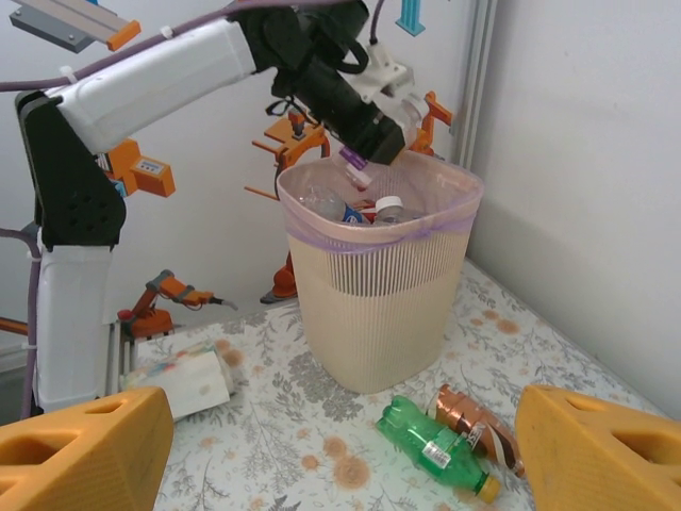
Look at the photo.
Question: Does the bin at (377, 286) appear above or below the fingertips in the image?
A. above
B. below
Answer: A

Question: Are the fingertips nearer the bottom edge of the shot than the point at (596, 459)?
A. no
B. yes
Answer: A

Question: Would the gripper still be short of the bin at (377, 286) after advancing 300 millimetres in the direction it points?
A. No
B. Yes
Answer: B

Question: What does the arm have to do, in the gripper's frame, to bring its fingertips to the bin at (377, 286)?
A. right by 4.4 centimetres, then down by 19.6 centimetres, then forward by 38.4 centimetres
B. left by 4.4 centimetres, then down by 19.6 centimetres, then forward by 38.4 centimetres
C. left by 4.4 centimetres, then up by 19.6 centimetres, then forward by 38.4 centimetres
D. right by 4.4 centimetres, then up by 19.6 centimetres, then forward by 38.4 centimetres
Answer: A

